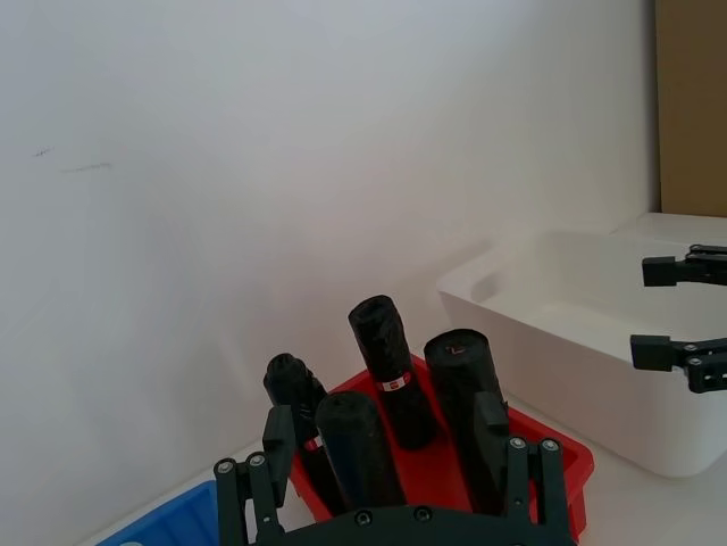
### Give me the direct distance from the surface at column 607, row 309 to the surface at column 239, row 107.
(A) 30 cm (B) 49 cm (C) 79 cm (D) 129 cm
(B)

### Which object lies further away from the lens, the surface at column 537, row 93 or the surface at column 239, row 107?
(A) the surface at column 537, row 93 (B) the surface at column 239, row 107
(A)

### How far from the camera would you say the surface at column 375, row 435 is?
(A) 7 cm (B) 27 cm (C) 3 cm (D) 14 cm
(B)

### Say how far the surface at column 362, row 468 is from the surface at column 593, row 482.
(A) 13 cm (B) 21 cm
(B)

### Estimate the real-world distance between the surface at column 375, row 435 and the surface at column 537, row 93.
(A) 57 cm (B) 36 cm (C) 91 cm
(A)

